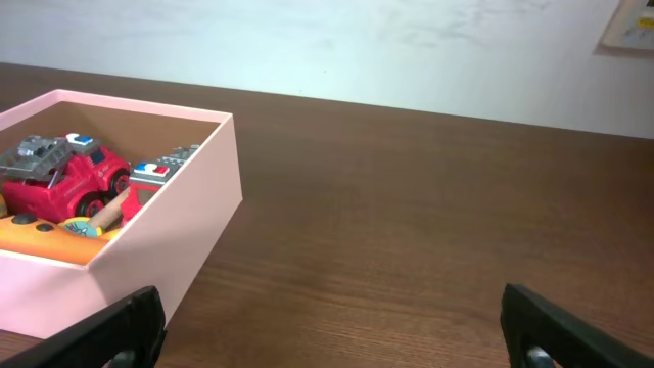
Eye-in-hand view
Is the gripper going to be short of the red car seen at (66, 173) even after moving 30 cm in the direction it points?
Nope
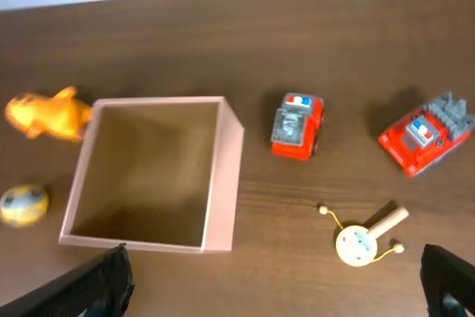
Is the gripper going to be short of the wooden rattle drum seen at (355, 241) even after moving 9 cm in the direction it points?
Yep
